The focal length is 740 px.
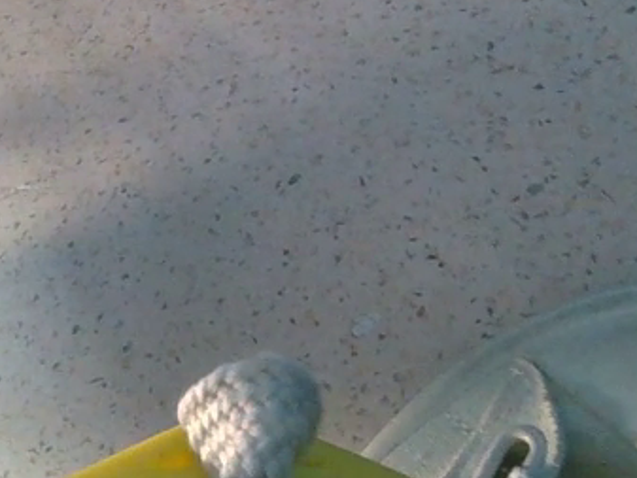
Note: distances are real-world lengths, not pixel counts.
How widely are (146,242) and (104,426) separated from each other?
0.072 metres

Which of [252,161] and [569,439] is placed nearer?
[569,439]

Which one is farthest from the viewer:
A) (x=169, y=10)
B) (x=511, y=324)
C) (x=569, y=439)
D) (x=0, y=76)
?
(x=0, y=76)

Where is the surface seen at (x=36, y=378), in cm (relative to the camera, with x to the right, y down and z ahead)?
(-11.2, 5.6, 28.7)

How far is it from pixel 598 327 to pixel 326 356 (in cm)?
9.6

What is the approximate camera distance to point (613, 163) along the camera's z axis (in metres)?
0.244

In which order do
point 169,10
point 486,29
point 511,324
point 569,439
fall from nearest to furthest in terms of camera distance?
point 569,439, point 511,324, point 486,29, point 169,10

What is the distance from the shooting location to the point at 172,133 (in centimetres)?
31.3

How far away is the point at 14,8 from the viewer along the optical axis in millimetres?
390

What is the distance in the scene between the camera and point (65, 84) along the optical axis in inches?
13.79

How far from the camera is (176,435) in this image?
84mm

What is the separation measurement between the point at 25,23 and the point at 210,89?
14.0 centimetres

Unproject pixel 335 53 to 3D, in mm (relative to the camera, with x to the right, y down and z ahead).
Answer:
(7, -75, 299)

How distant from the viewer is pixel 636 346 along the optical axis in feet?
0.570

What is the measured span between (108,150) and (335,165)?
0.359 feet

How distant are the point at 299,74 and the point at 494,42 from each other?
3.00 inches

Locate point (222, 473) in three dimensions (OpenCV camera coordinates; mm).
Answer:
(-9, 22, 70)

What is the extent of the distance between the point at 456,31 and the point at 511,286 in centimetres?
10.3

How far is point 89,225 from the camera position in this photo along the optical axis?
30.8 centimetres

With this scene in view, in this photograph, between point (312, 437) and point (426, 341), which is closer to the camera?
point (312, 437)

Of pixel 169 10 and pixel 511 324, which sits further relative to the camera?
pixel 169 10

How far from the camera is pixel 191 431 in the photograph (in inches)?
2.99

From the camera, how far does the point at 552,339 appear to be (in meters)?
0.185
